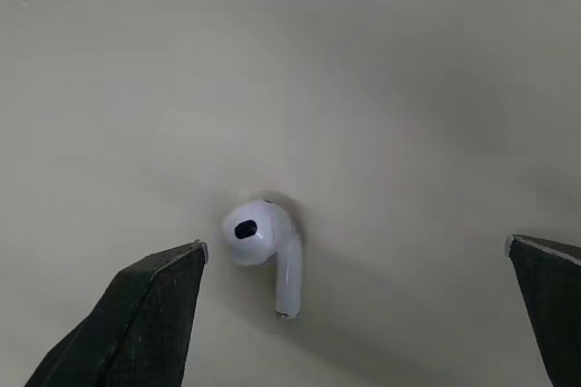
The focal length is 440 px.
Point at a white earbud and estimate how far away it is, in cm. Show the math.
Position in the image: (259, 230)
Opposite edges: (244, 204), (298, 312)
Size in the image = sqrt((298 - 244)^2 + (312 - 204)^2) = 121 px
Real size ≈ 3.2 cm
Depth = focal length * real size / size in the image = 440 * 3.2 / 121 = 11.6 cm
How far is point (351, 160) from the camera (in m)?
0.110
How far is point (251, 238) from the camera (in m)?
0.108
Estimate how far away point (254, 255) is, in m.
0.110
